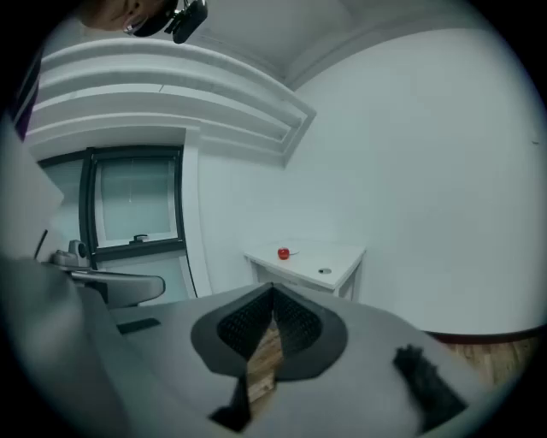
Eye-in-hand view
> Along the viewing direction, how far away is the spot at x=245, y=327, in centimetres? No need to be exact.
That's 6 cm.
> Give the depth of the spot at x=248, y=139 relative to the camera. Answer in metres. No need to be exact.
1.17 m, roughly.
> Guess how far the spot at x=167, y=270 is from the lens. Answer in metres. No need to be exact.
It's roughly 0.88 m from the lens.
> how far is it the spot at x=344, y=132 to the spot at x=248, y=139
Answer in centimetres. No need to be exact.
It's about 89 cm.
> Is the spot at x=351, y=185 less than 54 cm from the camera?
no
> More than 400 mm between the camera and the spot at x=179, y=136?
yes
